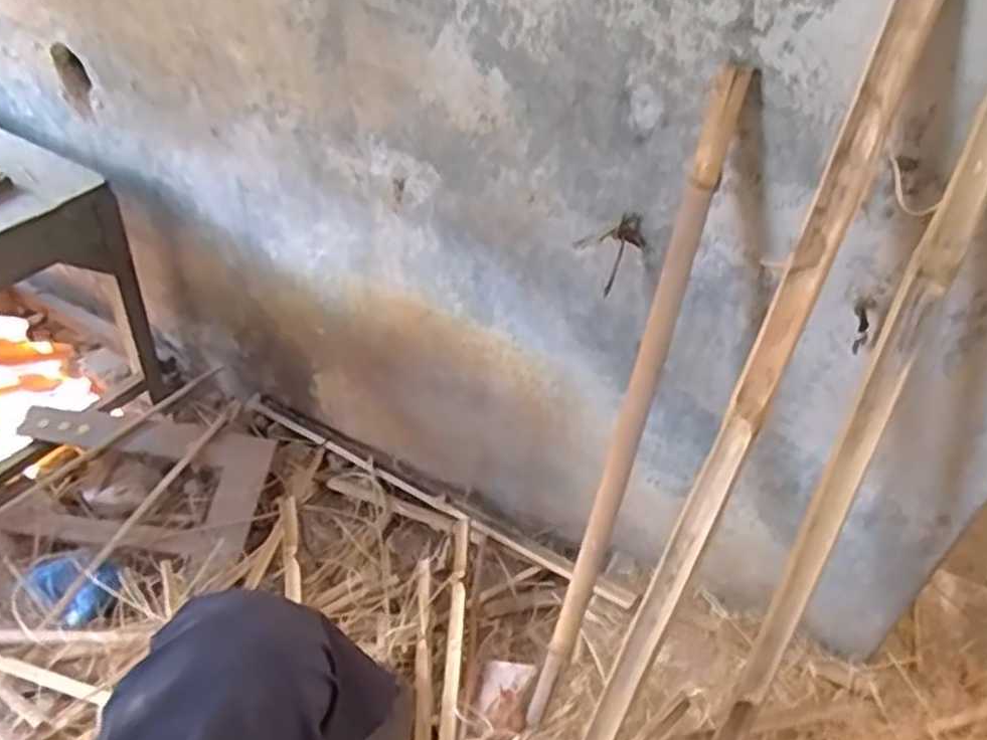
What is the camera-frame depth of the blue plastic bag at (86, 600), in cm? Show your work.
Edge pixels: (22, 585), (121, 585)
Physical size parallel to the image plane ~ 13.2 cm
Size in the image = 121 - 22 = 99 px
Focal length ~ 790 px
Depth = focal length * physical size / size in the image = 790 * 13.2 / 99 = 105.3 cm
